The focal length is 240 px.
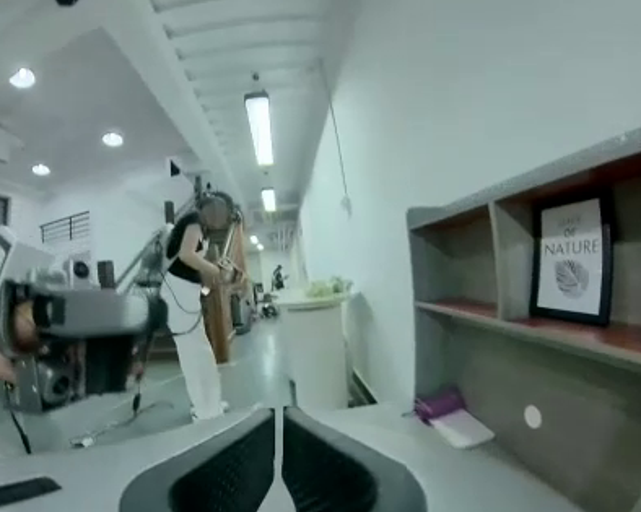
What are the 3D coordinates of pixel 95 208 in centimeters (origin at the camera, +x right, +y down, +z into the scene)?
(-268.7, -68.2, 225.2)

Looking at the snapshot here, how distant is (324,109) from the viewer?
2003mm

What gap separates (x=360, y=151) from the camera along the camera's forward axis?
138.7 cm

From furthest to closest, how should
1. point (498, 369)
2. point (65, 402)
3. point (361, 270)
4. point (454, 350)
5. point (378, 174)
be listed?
point (361, 270)
point (378, 174)
point (454, 350)
point (498, 369)
point (65, 402)

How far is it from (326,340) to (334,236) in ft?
3.894

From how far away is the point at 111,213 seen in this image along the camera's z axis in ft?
8.333

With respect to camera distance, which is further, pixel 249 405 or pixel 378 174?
pixel 249 405

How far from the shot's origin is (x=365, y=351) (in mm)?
1567

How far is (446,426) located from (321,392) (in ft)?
2.482

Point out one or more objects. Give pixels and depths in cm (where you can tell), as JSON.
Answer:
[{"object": "white sheet", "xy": [467, 431], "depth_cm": 51.2}, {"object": "person", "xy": [197, 298]}]

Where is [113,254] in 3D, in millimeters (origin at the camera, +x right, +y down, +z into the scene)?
(-2613, -102, 2473)

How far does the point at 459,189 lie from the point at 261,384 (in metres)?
2.054

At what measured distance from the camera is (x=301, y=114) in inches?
99.42

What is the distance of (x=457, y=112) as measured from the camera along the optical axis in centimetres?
59.9

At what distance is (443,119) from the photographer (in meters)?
0.667

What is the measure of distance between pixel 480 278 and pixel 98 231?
11.562ft

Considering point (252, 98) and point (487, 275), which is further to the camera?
point (252, 98)

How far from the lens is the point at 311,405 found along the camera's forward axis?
3.858ft
